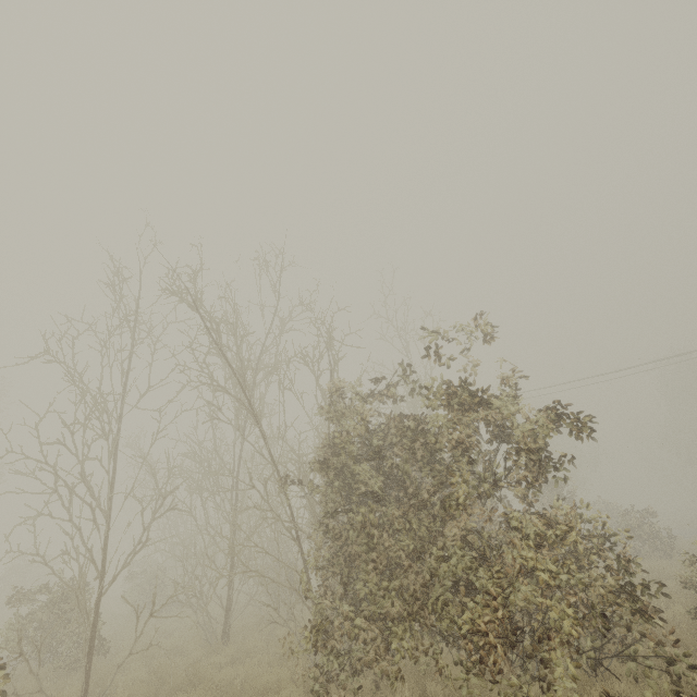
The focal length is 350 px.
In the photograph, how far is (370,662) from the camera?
5.77 metres

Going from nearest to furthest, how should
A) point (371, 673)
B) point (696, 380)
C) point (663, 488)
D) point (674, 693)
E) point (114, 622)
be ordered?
point (674, 693), point (371, 673), point (114, 622), point (696, 380), point (663, 488)

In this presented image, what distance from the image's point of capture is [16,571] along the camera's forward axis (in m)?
24.1

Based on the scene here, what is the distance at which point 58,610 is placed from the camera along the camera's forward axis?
10188 millimetres

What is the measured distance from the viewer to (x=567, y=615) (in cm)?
476

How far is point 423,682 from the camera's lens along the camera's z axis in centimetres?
679

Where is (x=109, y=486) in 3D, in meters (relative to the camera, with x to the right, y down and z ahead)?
(-5.48, 3.16, 7.99)

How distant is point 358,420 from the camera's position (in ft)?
22.7

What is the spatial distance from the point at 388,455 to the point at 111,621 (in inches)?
694

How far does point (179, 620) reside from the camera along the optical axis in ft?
48.1

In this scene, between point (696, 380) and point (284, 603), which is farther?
point (696, 380)

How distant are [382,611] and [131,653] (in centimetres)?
525

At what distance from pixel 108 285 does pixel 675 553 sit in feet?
91.0

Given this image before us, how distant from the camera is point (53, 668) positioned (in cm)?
963

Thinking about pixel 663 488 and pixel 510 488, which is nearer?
pixel 510 488

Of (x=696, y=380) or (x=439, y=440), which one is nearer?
(x=439, y=440)

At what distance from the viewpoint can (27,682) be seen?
884cm

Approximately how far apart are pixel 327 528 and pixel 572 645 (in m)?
4.10

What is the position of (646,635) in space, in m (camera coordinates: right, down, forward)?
(4.70, 4.53, 5.50)

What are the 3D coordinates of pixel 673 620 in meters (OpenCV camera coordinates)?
(8.50, 7.10, 9.11)

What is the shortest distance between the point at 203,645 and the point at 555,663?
40.4 ft

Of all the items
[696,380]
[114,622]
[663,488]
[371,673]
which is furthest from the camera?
[663,488]
